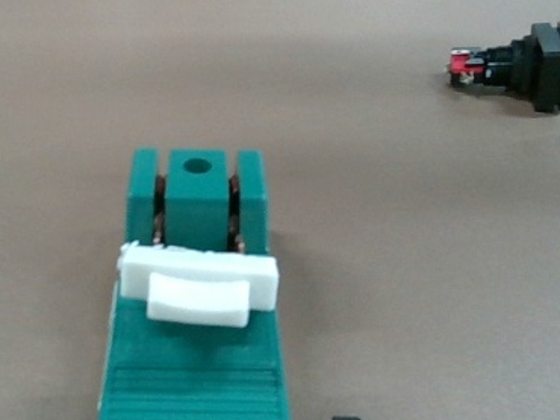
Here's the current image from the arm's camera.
Which word should go in the gap of 'in real life, the block @ (194, 381) is ___ than the white toggle', bigger or smaller?
Bigger.
Scanning upward from the bottom edge of the image, which of the white toggle or the block @ (194, 381) do you hit last?
The white toggle.
Measuring distance in pixels from the image's bottom edge, which of the block @ (194, 381) or the white toggle is closer?
The block.
